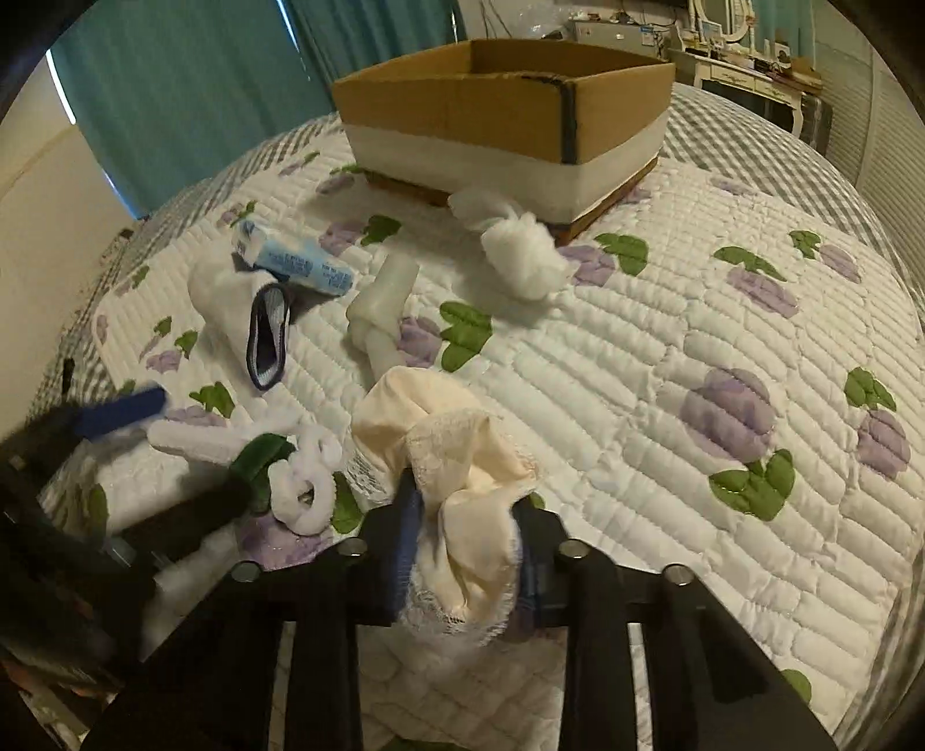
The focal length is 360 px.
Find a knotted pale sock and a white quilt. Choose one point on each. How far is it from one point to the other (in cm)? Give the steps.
Knotted pale sock: at (382, 307), depth ≈ 18.1 cm
White quilt: at (665, 324), depth ≈ 15.0 cm
Gap across the image ≈ 14.1 cm
Depth gap = 18.1 − 15.0 = 3.1 cm
Distance = √(gap across the image² + depth gap²) = √(14.1² + 3.1²) = 14.4 cm
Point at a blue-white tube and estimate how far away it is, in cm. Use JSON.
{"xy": [295, 260], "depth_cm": 18.0}
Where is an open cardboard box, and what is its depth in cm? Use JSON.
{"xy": [503, 110], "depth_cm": 14.3}
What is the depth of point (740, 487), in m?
0.110
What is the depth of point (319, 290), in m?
0.208
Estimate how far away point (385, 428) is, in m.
0.120
